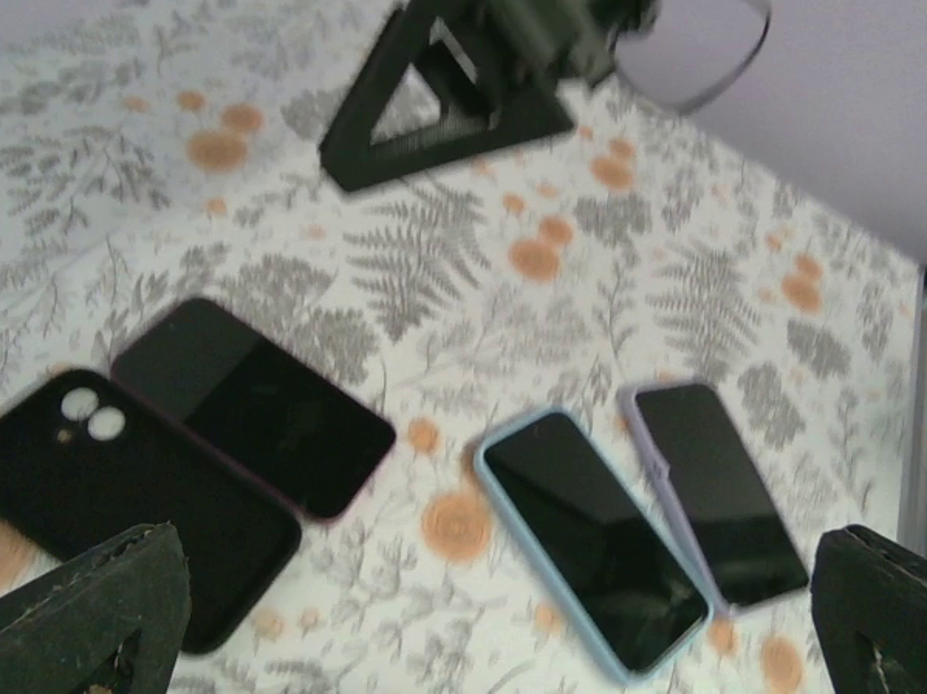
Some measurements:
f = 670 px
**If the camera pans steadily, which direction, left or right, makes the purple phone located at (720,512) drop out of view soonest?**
left

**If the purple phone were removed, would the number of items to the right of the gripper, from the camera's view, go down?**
yes

